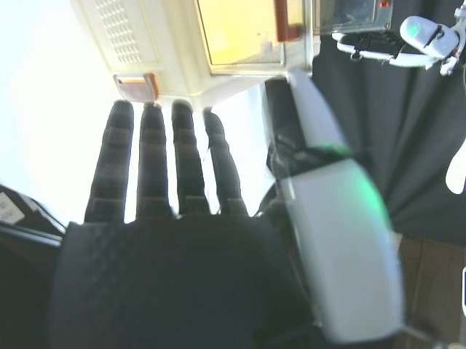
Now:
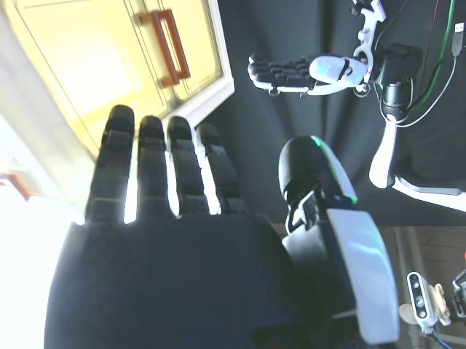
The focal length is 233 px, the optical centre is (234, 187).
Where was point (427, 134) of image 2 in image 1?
out of view
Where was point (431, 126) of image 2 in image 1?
out of view
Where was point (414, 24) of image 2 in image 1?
out of view
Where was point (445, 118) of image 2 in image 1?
out of view
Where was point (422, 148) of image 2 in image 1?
out of view
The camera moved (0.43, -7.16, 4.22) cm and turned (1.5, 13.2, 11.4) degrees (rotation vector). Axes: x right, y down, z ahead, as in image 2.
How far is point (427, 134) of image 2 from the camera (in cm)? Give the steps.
Same point in image 1: out of view, so can't triangulate
Depth ≈ 73.3 cm
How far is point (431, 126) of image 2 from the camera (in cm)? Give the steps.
Same point in image 1: out of view, so can't triangulate
Depth ≈ 71.4 cm
